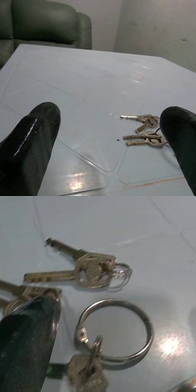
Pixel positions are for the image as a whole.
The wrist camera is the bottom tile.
Depth reading at point x=49, y=270 in centimetres? Roughly is fine.
=> Point x=49, y=270 sits about 16 cm away.
Depth reading at point x=49, y=368 in centimetres? Roughly is fine.
=> Point x=49, y=368 sits about 11 cm away.
Depth reading at point x=161, y=247 in centimetres? Roughly is fine.
=> Point x=161, y=247 sits about 18 cm away.
Depth reading at point x=102, y=302 in centimetres? Roughly is fine.
=> Point x=102, y=302 sits about 14 cm away.
Depth reading at point x=181, y=391 in centimetres? Roughly is fine.
=> Point x=181, y=391 sits about 11 cm away.
Depth reading at point x=191, y=250 in centimetres? Roughly is fine.
=> Point x=191, y=250 sits about 17 cm away.
what depth is point x=53, y=225 at
Report lengths in centimetres. Roughly is fine.
=> It's roughly 19 cm from the lens.
Point x=161, y=247 and point x=102, y=302: distance in centimetres? Roughly is fine.
=> Just about 7 cm.
